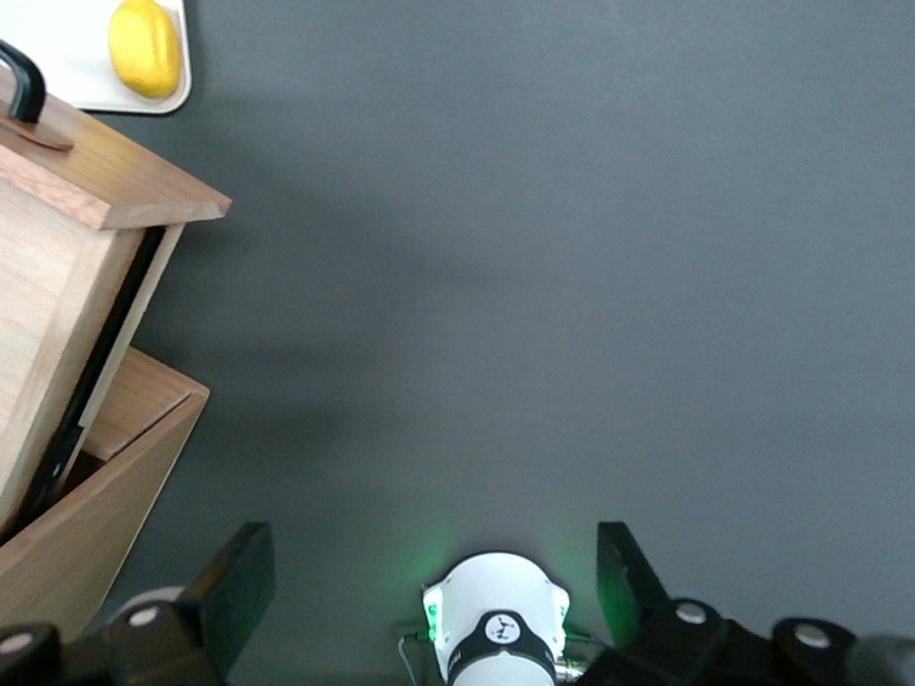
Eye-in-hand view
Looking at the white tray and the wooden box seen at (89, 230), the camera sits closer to the wooden box.
